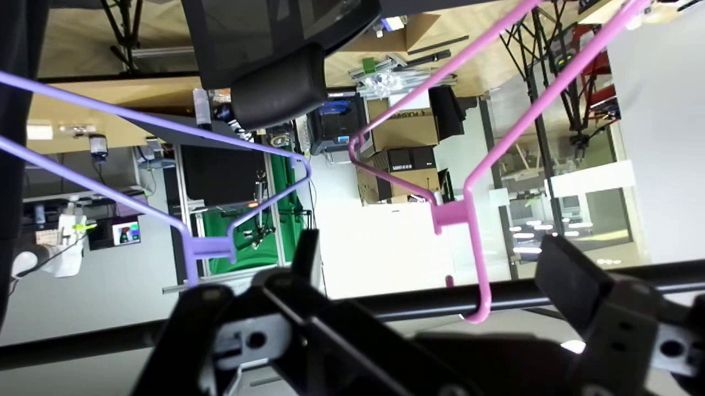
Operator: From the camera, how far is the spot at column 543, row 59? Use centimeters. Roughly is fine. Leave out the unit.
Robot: 318
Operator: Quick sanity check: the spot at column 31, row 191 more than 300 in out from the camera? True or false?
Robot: False.
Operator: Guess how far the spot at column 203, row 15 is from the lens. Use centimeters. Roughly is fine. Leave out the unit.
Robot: 102
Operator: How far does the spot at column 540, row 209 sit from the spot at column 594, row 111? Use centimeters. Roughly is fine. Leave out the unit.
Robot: 167
